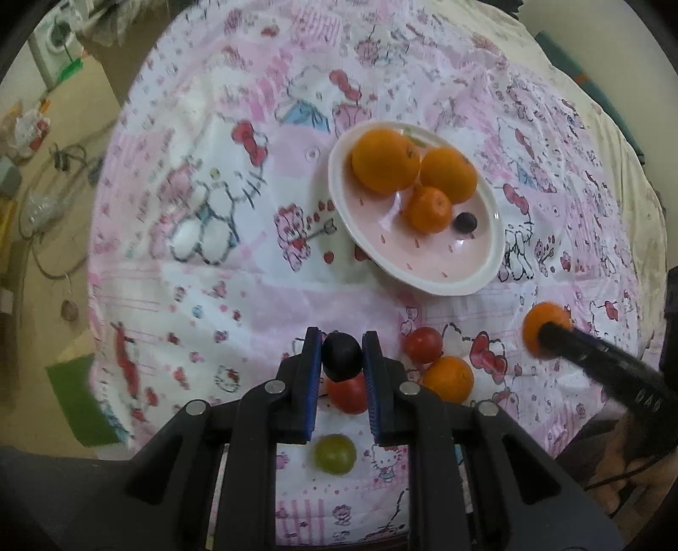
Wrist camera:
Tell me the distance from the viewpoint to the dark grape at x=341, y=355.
108 mm
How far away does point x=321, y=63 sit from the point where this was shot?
269 mm
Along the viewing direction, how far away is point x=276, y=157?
211 mm
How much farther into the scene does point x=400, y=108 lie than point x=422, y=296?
51 mm
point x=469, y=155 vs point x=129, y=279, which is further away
point x=469, y=155
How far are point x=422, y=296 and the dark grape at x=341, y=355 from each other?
136 mm
